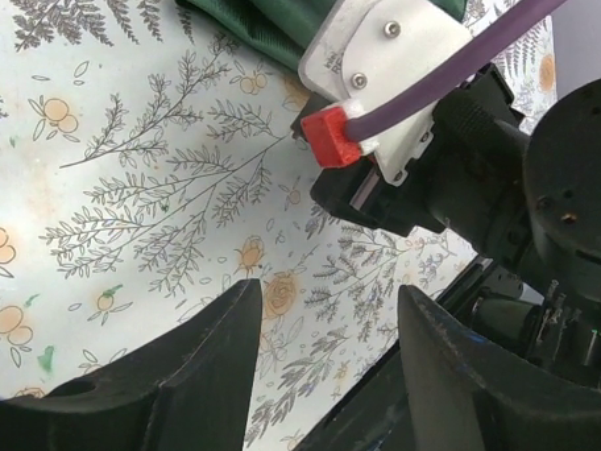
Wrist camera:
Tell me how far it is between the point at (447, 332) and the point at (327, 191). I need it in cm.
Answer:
14.3cm
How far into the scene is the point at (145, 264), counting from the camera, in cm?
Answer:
27.4cm
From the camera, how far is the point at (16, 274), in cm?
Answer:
23.3cm
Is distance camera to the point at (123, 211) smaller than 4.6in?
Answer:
no
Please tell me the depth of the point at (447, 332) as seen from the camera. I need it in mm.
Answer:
101mm
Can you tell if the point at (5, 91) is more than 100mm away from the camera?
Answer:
yes
